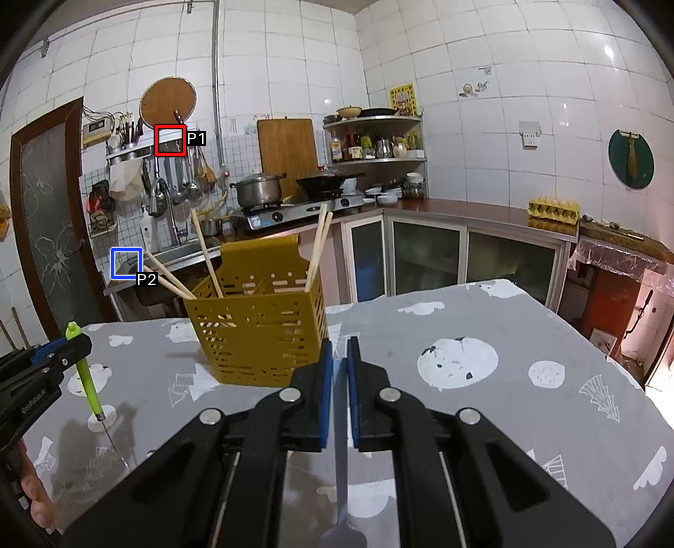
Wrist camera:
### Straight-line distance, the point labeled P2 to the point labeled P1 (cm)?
73.4 cm.

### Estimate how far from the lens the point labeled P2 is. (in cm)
108.2 cm.

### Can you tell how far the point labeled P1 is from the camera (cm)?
110.0 cm.

